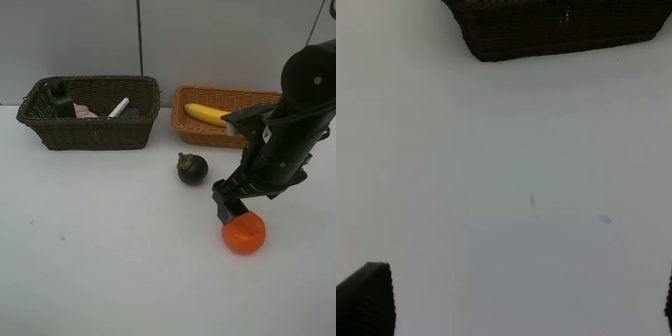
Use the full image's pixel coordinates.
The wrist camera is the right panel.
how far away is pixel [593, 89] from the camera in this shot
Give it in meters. 0.502
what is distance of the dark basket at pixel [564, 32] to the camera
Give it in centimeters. 50.2
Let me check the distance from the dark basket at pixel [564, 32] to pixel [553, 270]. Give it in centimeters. 28.3
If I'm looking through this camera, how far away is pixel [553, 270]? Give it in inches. 14.7
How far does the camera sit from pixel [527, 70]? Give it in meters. 0.522
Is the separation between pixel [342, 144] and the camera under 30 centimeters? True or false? false
